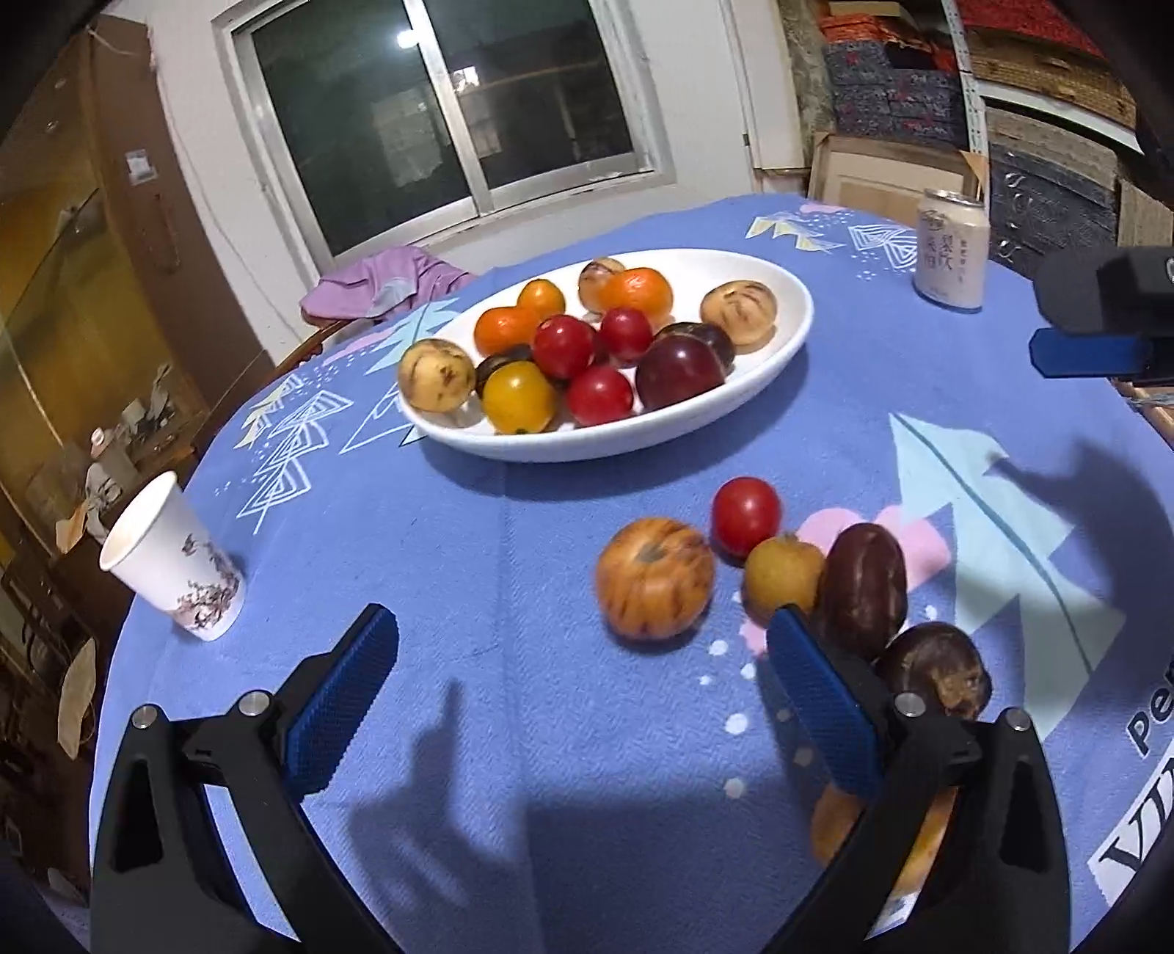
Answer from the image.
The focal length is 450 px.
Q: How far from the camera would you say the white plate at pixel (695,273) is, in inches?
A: Roughly 12.4 inches from the viewpoint.
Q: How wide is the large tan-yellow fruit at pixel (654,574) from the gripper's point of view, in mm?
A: Around 36 millimeters, I'd say.
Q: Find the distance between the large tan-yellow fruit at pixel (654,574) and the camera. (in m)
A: About 0.130 meters.
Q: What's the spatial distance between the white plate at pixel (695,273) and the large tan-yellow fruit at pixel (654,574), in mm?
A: Approximately 272 millimeters.
